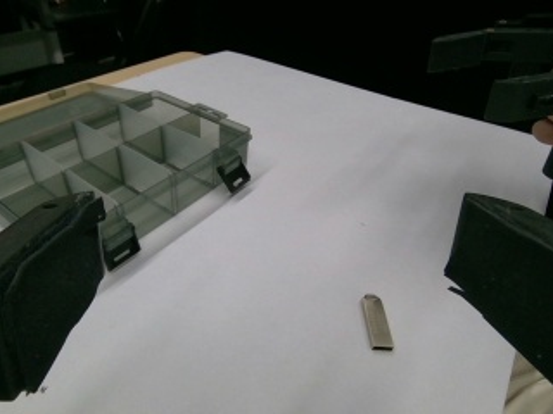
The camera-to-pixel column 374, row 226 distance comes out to 12 in.
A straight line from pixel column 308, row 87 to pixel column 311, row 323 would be 15 in long.
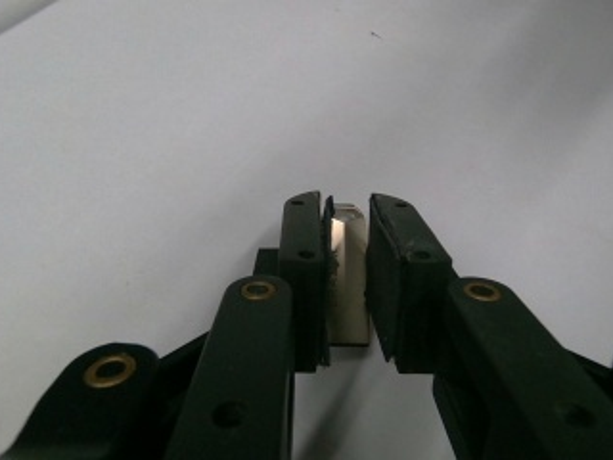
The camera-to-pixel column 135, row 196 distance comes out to 5 in.
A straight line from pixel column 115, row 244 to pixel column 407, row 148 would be 4 in long.
